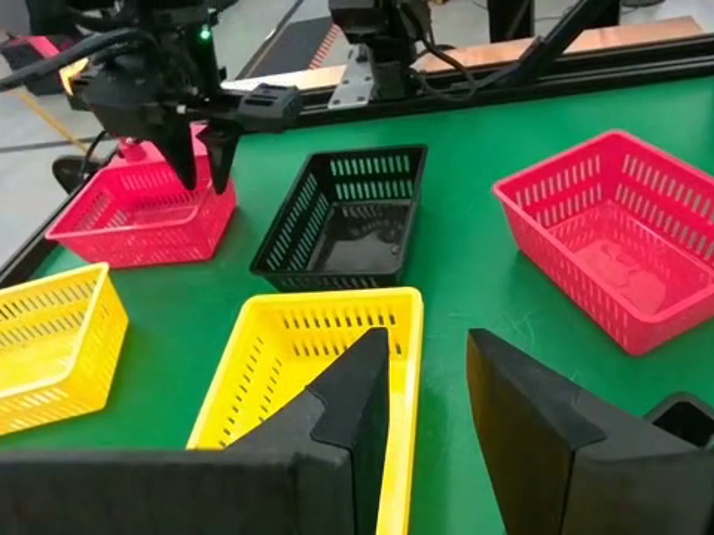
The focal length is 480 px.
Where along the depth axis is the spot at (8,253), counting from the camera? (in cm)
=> I'd say 233.8 centimetres.
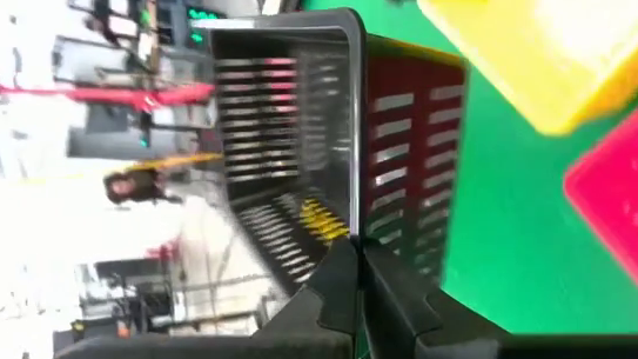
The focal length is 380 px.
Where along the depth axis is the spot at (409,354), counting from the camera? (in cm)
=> I'd say 6.2 centimetres.
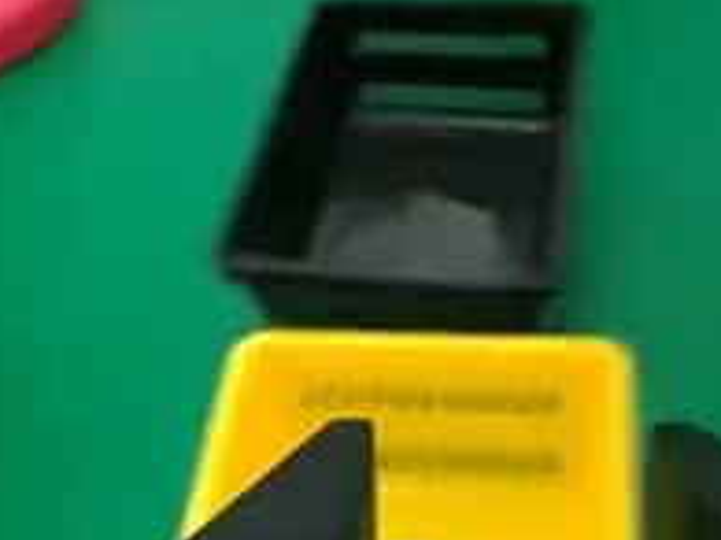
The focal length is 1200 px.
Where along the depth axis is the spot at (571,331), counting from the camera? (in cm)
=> I'd say 43.5 centimetres.
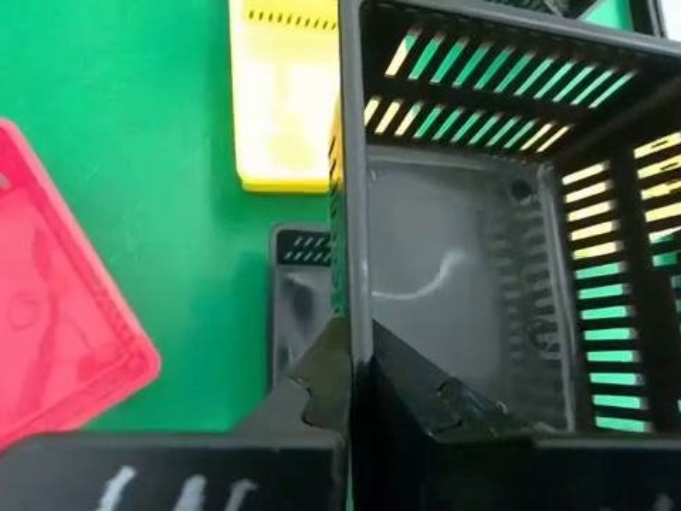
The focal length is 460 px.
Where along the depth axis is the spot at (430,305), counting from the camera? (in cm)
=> I'd say 16.8 centimetres.
